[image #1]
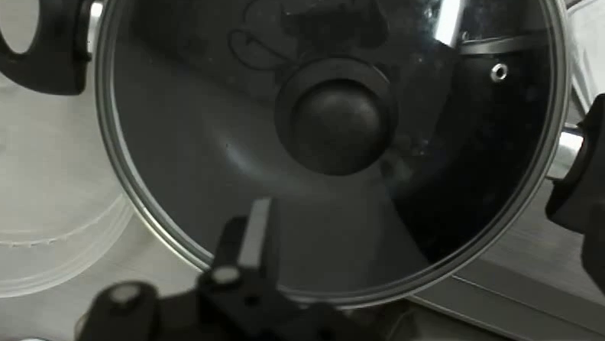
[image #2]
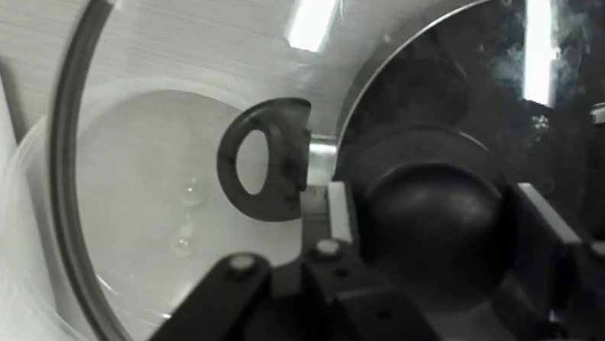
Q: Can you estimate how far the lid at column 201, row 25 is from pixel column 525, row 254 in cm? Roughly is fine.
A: 33 cm
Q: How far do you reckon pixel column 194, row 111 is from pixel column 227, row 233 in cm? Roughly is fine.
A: 11 cm
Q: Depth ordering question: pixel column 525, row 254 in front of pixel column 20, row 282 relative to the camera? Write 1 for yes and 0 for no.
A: 1
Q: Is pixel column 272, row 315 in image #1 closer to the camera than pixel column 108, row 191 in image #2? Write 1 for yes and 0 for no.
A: 1
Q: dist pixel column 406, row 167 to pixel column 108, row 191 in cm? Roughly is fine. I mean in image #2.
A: 38 cm
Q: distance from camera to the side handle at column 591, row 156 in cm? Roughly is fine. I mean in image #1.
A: 30 cm
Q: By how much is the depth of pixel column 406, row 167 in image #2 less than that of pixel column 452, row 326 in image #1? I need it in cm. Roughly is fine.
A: 26 cm
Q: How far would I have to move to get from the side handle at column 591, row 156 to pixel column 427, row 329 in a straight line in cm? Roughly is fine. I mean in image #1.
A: 17 cm
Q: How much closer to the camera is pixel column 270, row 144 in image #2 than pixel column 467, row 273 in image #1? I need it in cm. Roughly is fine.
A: 9 cm
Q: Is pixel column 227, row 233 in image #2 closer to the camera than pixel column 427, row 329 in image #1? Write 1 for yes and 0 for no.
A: 0
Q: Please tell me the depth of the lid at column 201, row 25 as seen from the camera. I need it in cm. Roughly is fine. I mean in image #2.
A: 42 cm
